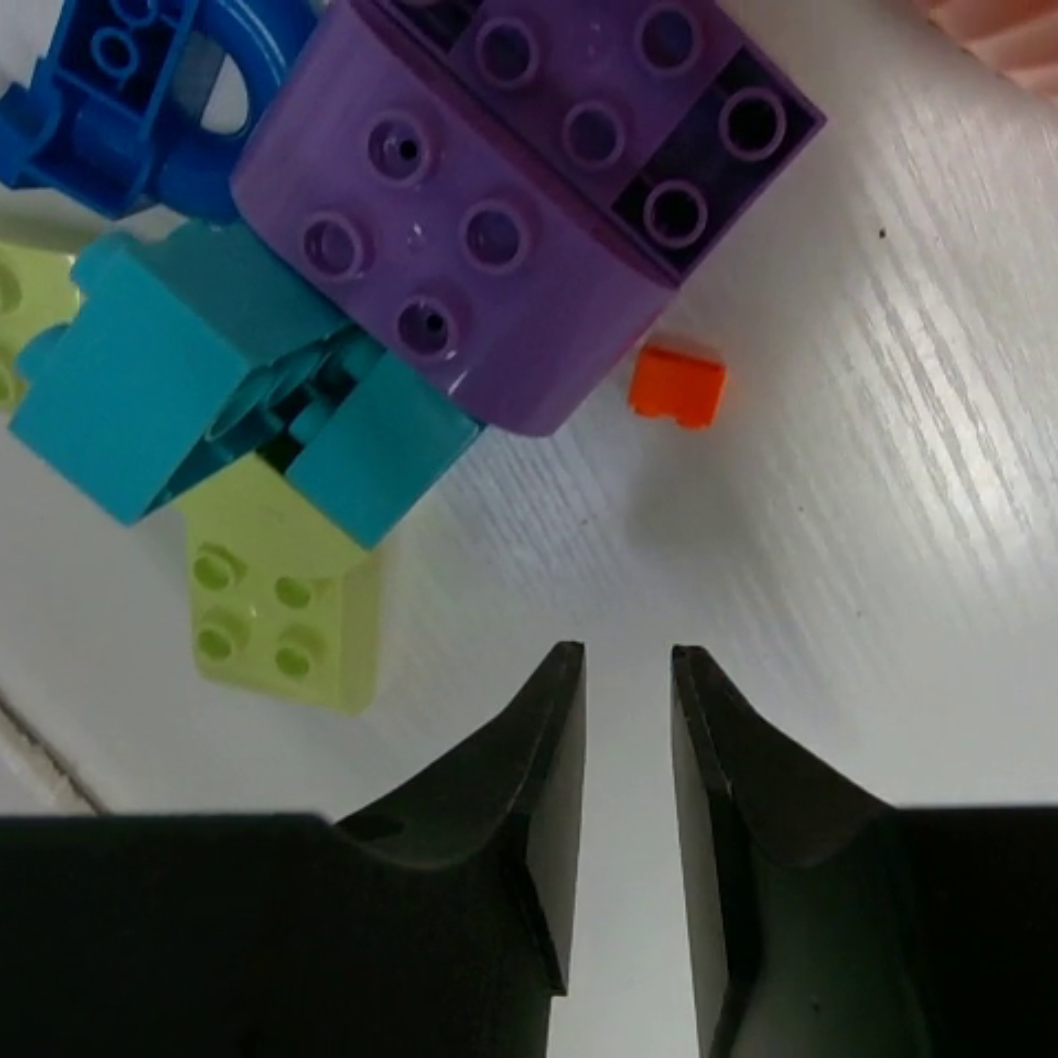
Q: If you measured straight from the yellow-green plate at (285, 607) to the purple brick at (516, 199) with a ruler, what would you get? Measure in inches. Reply in plain English.
A: ~3.6 inches
Q: Set the gripper width for the yellow-green plate at (285, 607): how wide is it? Measure in inches. Reply in plain English.
A: Best guess: 1.4 inches.
Q: Who's farther from the camera here, the yellow-green plate at (285, 607) or the teal brick at (208, 386)? Reply in plain English.
A: I think the yellow-green plate.
Q: So how far away from us is the purple brick at (516, 199) in this picture? Measure in inches. Reply in plain English.
A: Estimated at 4.4 inches.
